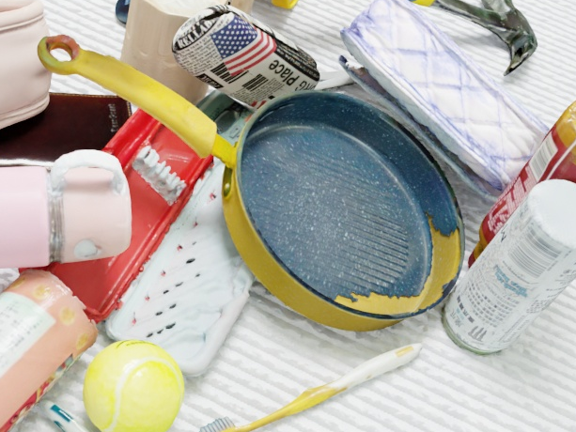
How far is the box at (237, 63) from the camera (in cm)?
71.4
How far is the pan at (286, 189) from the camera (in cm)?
62.7
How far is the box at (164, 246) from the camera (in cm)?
64.6
